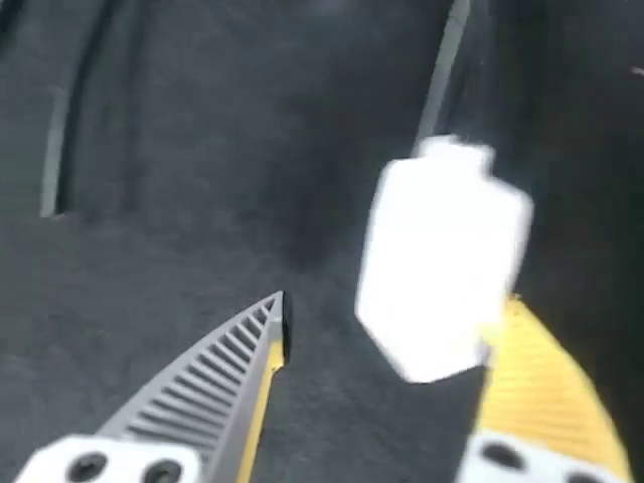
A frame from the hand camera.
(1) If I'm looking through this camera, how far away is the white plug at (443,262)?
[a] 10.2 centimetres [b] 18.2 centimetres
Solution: [a]
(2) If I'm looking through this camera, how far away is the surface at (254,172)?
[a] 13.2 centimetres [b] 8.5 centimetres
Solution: [a]
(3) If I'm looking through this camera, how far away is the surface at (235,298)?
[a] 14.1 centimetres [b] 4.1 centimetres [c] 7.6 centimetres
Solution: [a]
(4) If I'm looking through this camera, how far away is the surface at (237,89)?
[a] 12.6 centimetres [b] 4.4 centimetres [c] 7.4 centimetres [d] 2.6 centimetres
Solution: [a]
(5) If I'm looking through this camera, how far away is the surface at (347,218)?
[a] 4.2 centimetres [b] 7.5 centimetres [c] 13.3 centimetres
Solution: [c]
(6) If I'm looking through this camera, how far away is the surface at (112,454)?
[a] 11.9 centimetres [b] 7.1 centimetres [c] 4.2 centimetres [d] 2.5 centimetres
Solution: [b]
